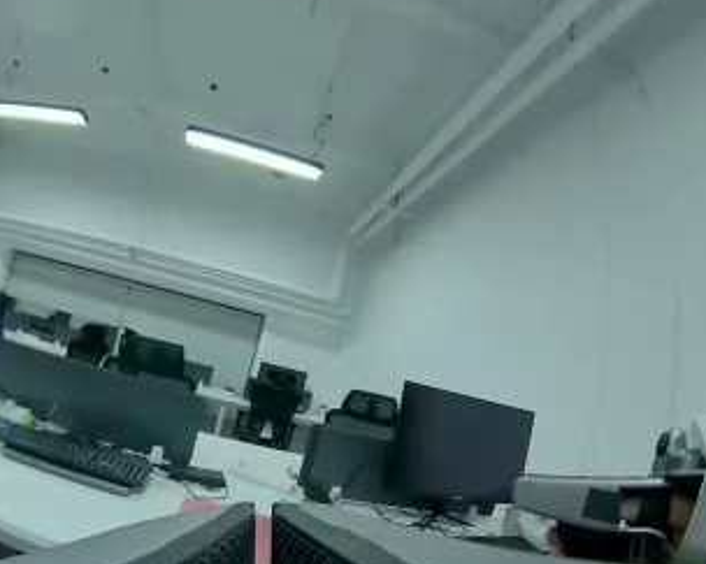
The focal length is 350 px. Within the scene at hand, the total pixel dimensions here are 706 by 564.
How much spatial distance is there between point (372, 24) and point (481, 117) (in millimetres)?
995

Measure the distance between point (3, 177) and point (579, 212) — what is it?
589.6 cm

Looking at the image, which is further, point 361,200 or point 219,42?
point 361,200

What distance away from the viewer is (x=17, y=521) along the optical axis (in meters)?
0.347

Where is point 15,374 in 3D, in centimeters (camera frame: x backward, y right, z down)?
(-78.0, -108.9, 27.9)

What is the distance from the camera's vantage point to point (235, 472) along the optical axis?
3.406 ft

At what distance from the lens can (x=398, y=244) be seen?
378.5 centimetres

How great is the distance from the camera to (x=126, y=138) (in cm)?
343.8

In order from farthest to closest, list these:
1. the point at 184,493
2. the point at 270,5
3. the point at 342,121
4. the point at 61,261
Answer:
the point at 61,261
the point at 342,121
the point at 270,5
the point at 184,493

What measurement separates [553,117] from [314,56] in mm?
1717

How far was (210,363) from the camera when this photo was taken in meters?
3.904

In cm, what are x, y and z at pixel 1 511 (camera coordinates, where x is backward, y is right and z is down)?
(-34.1, -61.6, 40.9)

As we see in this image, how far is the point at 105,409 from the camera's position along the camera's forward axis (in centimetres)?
87.2

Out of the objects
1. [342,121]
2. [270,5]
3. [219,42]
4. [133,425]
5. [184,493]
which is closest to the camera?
[184,493]

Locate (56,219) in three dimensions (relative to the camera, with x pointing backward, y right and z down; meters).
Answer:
(-3.334, -3.536, -0.908)

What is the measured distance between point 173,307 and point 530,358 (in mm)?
3776

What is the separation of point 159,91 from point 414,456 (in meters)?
3.652

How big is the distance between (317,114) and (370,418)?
2617mm

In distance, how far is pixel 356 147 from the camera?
11.399 feet

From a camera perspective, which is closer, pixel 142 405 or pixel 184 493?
pixel 184 493

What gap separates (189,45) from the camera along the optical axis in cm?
243.0

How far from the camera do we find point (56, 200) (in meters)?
3.371
